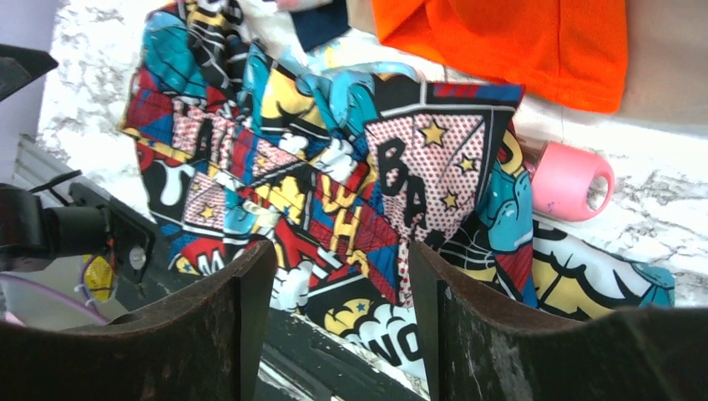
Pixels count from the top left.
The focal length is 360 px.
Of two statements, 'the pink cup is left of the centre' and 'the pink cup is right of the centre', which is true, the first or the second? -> The second.
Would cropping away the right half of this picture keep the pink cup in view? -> No.
